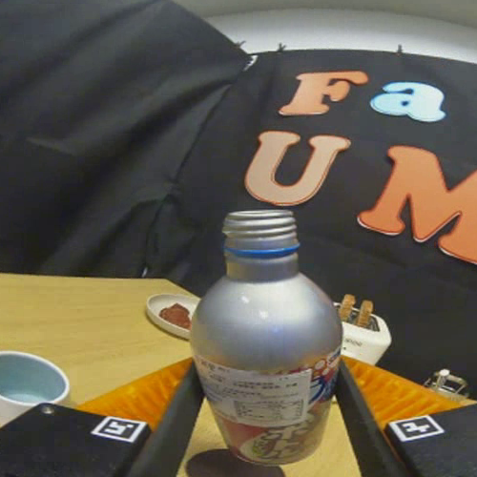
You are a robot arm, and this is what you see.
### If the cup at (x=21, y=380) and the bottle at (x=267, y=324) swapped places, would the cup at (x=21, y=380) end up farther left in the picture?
no

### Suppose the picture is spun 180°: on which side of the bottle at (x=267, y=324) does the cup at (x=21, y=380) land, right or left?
right

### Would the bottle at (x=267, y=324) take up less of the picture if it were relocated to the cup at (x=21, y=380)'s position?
yes

